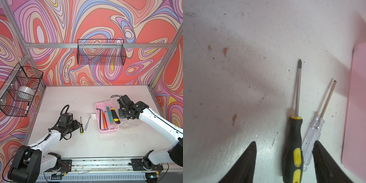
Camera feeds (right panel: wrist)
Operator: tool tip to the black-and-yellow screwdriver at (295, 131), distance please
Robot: Estimated at 3.9cm.
